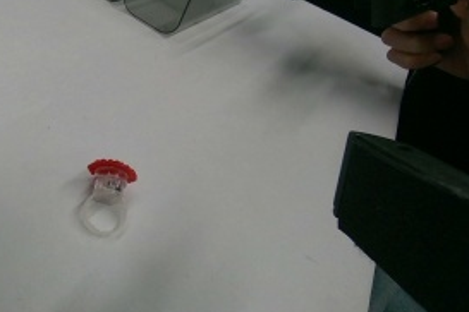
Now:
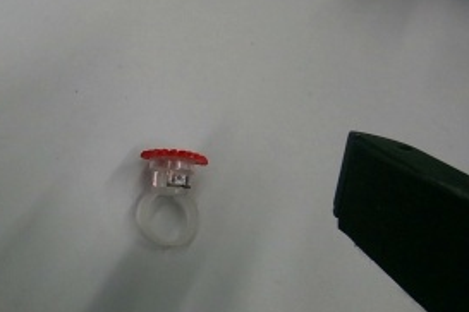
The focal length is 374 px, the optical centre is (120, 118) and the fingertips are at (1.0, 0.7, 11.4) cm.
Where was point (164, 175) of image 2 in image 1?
[103, 180]
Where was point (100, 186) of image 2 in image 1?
[55, 190]
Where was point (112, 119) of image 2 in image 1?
[71, 148]
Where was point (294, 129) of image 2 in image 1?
[213, 173]
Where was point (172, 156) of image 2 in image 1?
[111, 167]
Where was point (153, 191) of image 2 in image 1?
[94, 196]
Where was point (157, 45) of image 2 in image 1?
[114, 107]
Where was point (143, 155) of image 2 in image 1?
[89, 167]
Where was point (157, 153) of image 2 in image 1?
[99, 163]
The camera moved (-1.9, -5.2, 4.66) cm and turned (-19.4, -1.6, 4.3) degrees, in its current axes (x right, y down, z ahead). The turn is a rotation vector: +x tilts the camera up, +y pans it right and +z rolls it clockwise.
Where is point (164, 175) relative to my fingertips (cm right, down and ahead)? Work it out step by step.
In image 1: (103, 180)
Lens distortion: small
With the camera's turn undone = (103, 180) rotated by (19.4, 1.6, -4.3) degrees = (113, 53)
Disparity in y = 53 - 175 = -122 px
Pixels from centre = 53 - 118 = -65 px
Depth = (focal length * move down - pixels from centre * move ahead) / disparity = (374 * (-5.2) - (-65) * 4.66) / (-122) = (-1944.8 - (-302.9)) / (-122) = -1641.9 / (-122) = 13.5 cm
Right of the camera = (x - centre x) * depth / focal length = (164 - 120) * 13.5 / 374 = 1.6 cm
Down from the camera = (y - centre y) * depth / focal length = (175 - 118) * 13.5 / 374 = 2.1 cm
Offset = (right, down, depth) - fingertips = (1.6, 2.1, 13.5) - (1.0, 0.7, 11.4) = (0.6, 1.4, 2.1) cm
If I closed now, would that point be between the fingertips? no
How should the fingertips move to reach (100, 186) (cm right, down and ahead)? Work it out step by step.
In image 1: (55, 190)
Lens distortion: small
With the camera's turn undone = (55, 190) rotated by (19.4, 1.6, -4.3) degrees = (67, 66)
Disparity in y = 66 - 186 = -120 px
Pixels from centre = 66 - 118 = -52 px
Depth = (focal length * move down - pixels from centre * move ahead) / disparity = (374 * (-5.2) - (-52) * 4.66) / (-120) = (-1944.8 - (-242.32)) / (-120) = -1702.48 / (-120) = 14.2 cm
Right of the camera = (x - centre x) * depth / focal length = (100 - 120) * 14.2 / 374 = -0.8 cm
Down from the camera = (y - centre y) * depth / focal length = (186 - 118) * 14.2 / 374 = 2.6 cm
Offset = (right, down, depth) - fingertips = (-0.8, 2.6, 14.2) - (1.0, 0.7, 11.4) = (-1.8, 1.9, 2.8) cm
If I closed now, would that point be between the fingertips? no
